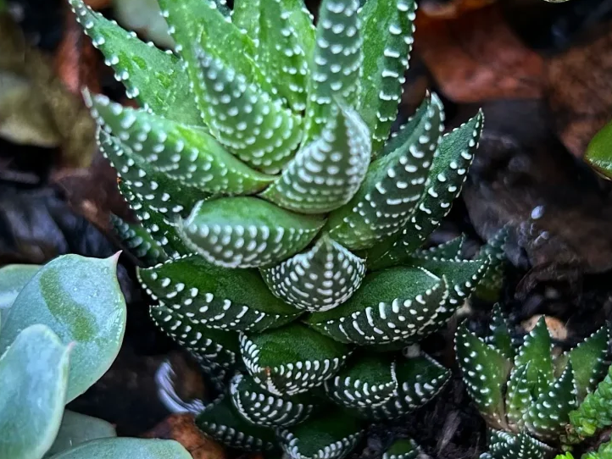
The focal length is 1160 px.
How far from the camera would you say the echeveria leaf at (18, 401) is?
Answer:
About 23.1 centimetres.
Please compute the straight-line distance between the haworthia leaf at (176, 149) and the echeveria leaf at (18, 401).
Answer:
About 6.3 centimetres.
